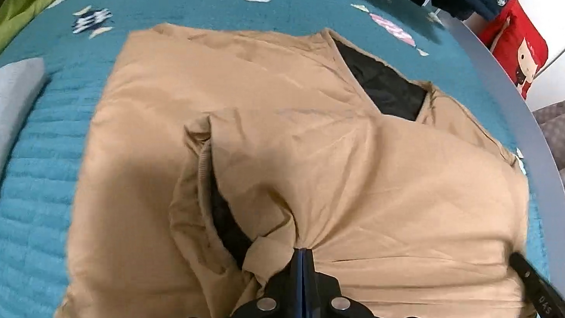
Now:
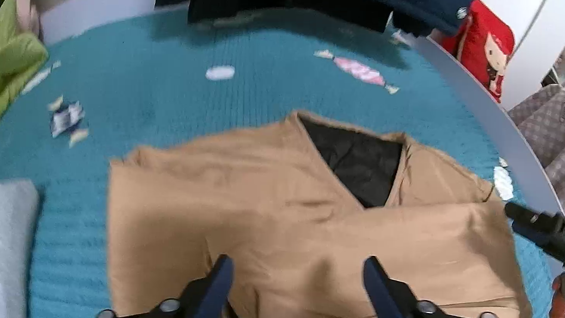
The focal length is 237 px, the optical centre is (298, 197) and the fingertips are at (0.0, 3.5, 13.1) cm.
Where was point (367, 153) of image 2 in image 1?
[393, 84]
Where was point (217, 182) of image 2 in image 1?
[240, 54]
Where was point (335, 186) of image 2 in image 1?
[360, 93]
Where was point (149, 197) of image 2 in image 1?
[164, 52]
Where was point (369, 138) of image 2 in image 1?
[396, 74]
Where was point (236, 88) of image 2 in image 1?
[270, 11]
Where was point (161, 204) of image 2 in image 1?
[176, 59]
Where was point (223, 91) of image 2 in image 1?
[257, 10]
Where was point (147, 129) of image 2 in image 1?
[174, 22]
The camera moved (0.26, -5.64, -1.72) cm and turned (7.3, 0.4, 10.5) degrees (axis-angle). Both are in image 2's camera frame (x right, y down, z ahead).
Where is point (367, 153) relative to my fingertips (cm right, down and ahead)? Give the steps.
Match in image 1: (393, 84)
Lens distortion: too large to triangulate
Estimated depth ≈ 23.6 cm
Right of the camera ≈ 7.3 cm
Down from the camera ≈ -4.6 cm
Offset = (right, down, depth) − fingertips = (7.3, -4.6, 23.6) − (0.0, 3.5, 13.1) = (7.3, -8.1, 10.5) cm
Would the fingertips close on that exact spot? no
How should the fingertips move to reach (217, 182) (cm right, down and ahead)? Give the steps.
Match in image 1: (240, 54)
Lens distortion: too large to triangulate
Estimated depth ≈ 17.1 cm
Right of the camera ≈ -6.1 cm
Down from the camera ≈ -1.2 cm
Offset = (right, down, depth) − fingertips = (-6.1, -1.2, 17.1) − (0.0, 3.5, 13.1) = (-6.1, -4.7, 4.0) cm
Would the fingertips close on that exact spot? no
